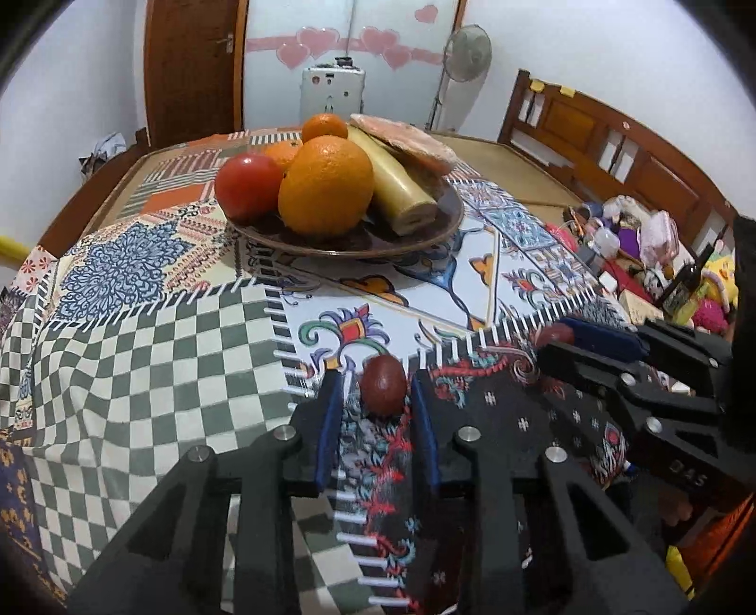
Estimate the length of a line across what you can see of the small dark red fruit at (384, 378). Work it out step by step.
Real span ≈ 2.8 cm
Edges: (377, 416), (389, 353)
Span in the image = sqrt((389 - 377)^2 + (416 - 353)^2) = 64 px
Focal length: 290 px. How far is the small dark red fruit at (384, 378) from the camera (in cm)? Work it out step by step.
Depth = focal length * real span / span in the image = 290 * 2.8 / 64 = 12.7 cm
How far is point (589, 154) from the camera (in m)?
0.959
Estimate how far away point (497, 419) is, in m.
0.126
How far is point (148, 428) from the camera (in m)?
0.097
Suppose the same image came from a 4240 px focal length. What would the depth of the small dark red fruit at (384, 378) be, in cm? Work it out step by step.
Depth = focal length * real span / span in the image = 4240 * 2.8 / 64 = 185.5 cm
